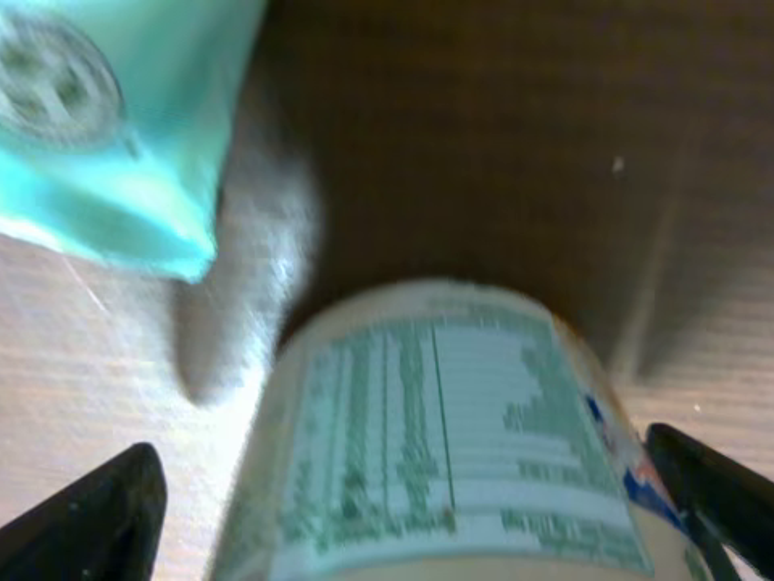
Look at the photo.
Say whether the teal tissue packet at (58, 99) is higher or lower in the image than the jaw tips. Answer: higher
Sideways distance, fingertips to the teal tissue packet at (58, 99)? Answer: left 0.033 metres
